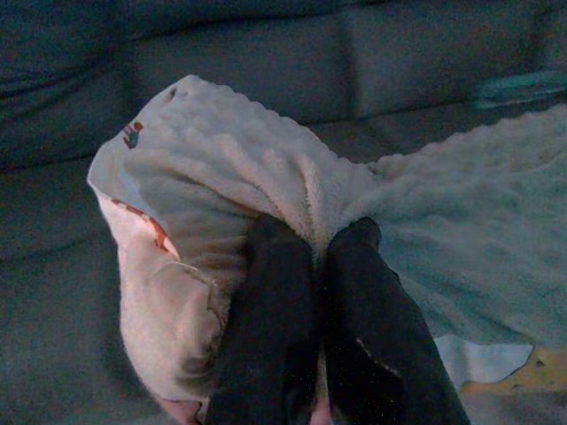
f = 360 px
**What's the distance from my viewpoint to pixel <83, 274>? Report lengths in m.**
The camera is 0.552 m from pixel <83, 274>.

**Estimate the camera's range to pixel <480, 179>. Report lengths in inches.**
5.1 in or so.

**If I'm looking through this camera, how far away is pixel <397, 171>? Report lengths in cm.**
14.1 cm.

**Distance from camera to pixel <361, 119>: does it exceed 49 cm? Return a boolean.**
true

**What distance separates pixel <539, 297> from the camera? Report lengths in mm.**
It's about 97 mm away.

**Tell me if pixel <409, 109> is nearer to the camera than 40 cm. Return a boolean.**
false

